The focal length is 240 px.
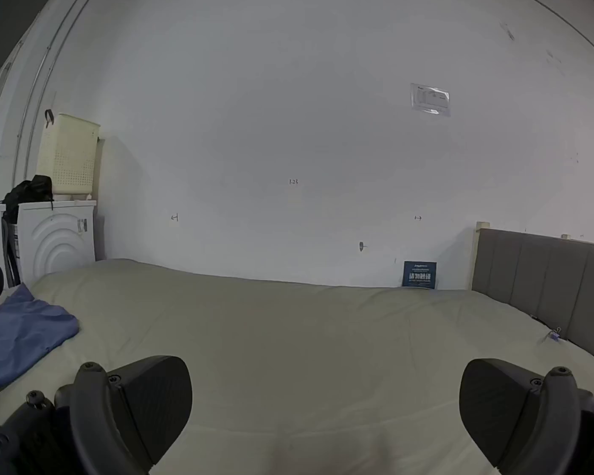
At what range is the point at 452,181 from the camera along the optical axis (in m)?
1.009

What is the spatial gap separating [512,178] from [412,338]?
1153 mm

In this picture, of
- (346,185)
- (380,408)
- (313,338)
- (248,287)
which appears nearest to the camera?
(380,408)

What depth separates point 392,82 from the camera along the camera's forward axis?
99.5cm

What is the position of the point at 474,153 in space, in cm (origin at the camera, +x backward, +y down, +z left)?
(-97.6, -44.8, -90.6)

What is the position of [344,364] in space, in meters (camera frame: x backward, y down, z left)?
(-0.458, 0.270, -0.094)

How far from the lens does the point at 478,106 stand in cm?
93.9

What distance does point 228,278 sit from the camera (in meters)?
1.090

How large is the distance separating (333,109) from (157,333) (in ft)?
3.711

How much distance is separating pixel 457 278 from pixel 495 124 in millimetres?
906

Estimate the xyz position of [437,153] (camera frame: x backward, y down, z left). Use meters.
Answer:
(-1.006, -0.424, -0.684)

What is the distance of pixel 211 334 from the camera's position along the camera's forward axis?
564 millimetres

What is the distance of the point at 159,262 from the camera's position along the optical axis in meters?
1.233

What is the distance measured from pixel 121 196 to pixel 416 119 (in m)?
1.712

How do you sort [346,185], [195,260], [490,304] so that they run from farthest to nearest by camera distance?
1. [195,260]
2. [346,185]
3. [490,304]

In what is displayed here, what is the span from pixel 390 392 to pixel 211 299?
0.656 m

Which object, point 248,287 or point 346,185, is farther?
point 346,185

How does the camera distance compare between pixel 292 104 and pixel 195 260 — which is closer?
pixel 292 104

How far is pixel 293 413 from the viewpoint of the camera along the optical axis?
1.055ft

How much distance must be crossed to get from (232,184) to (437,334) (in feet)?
3.451

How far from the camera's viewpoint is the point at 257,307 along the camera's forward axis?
0.773 m

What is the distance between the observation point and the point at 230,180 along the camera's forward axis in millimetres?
1139

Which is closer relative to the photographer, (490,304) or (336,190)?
(490,304)
